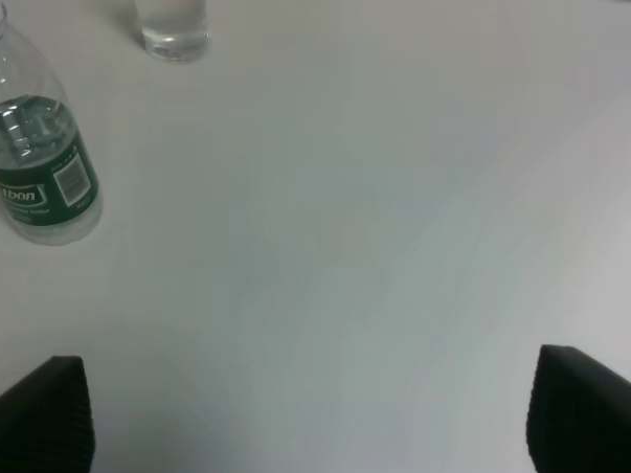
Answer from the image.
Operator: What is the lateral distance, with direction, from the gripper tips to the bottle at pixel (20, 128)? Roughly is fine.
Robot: Left by 14 cm
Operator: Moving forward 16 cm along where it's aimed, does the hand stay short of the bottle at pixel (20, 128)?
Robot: Yep
